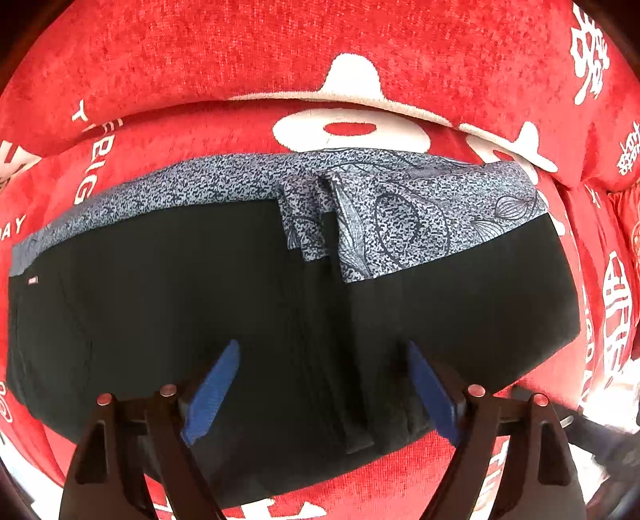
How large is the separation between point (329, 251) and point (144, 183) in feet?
0.418

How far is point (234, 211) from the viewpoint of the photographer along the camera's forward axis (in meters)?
0.133

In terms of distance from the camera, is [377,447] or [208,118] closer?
[377,447]

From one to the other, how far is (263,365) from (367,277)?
0.066m

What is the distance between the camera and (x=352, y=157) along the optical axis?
144 mm

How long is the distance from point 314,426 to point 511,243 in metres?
0.180

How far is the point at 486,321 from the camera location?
0.407ft

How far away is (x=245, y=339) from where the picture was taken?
11.5cm

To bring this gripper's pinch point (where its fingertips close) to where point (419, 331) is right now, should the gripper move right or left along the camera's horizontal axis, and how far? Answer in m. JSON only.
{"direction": "right", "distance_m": 0.052}

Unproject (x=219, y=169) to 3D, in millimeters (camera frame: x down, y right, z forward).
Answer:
(-62, -61, 130)

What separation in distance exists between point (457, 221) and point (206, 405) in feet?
0.525

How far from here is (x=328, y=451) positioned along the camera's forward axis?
10.2cm

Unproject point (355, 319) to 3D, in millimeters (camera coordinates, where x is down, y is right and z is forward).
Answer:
(22, 16, 113)

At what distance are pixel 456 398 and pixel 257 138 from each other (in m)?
0.202

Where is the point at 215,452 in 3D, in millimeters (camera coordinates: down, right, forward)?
(96, -56, 97)

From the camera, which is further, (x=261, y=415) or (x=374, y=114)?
(x=374, y=114)

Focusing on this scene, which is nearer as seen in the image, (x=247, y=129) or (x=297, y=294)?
(x=297, y=294)

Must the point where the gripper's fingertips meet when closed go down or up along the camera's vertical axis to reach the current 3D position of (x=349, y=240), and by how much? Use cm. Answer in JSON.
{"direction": "up", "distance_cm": 5.0}

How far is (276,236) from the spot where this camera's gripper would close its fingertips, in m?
0.059

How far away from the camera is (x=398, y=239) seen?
0.124 m

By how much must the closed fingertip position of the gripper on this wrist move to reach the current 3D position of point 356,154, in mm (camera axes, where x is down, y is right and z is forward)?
(-111, 24, 14)

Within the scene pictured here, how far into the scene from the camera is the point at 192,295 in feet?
0.386

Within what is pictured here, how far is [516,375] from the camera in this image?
11.4cm

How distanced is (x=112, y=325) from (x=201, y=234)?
81 millimetres

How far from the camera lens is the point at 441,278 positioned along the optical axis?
128mm
